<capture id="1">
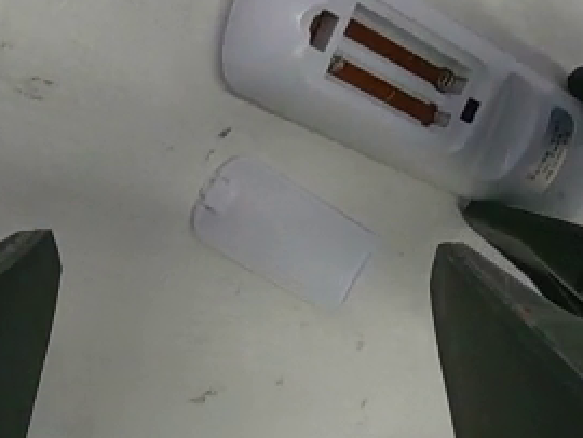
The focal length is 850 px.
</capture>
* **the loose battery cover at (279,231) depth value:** 24.9 cm
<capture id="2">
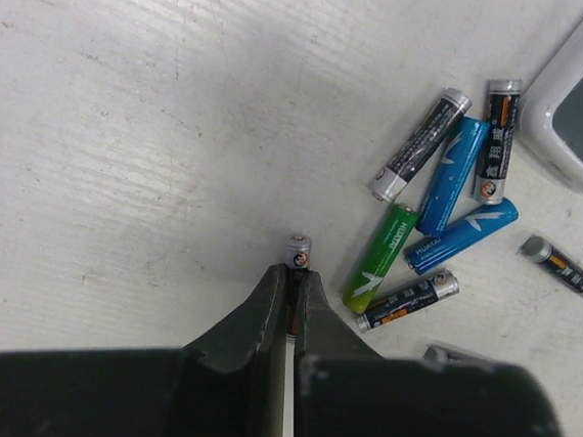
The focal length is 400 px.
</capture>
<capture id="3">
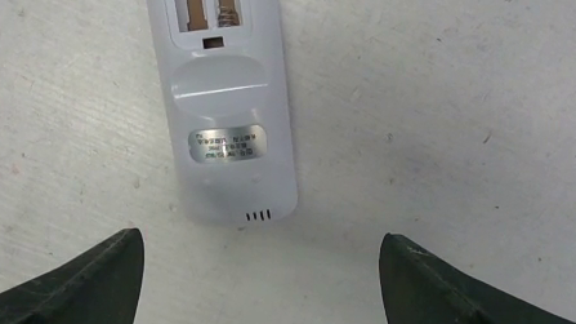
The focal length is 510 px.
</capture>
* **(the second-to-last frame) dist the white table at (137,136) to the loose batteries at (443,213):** 10.6 cm
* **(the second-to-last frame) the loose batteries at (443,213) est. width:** 1.1 cm
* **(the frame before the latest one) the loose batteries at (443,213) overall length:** 4.3 cm
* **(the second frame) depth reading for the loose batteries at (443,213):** 14.2 cm
